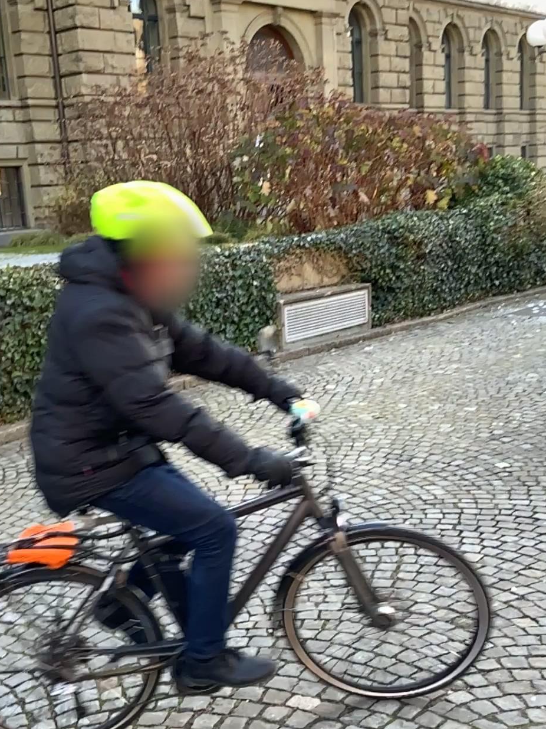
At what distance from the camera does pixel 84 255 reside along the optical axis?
2.53 metres

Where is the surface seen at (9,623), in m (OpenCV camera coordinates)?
(-1.12, 1.10, 3.89)

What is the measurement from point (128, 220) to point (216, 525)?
91 centimetres

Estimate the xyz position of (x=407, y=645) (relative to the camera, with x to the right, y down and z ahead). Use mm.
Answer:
(522, 1090, 3606)

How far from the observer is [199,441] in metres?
2.55

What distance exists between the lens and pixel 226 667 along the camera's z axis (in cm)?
289

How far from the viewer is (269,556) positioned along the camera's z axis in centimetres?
298

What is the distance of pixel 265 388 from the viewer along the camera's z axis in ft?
9.95

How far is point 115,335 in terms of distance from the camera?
249cm

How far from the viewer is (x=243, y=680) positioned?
2.88 m

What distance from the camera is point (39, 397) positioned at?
259cm

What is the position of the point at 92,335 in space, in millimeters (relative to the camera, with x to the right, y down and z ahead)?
(-477, -77, 2483)

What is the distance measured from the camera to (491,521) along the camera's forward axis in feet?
16.1
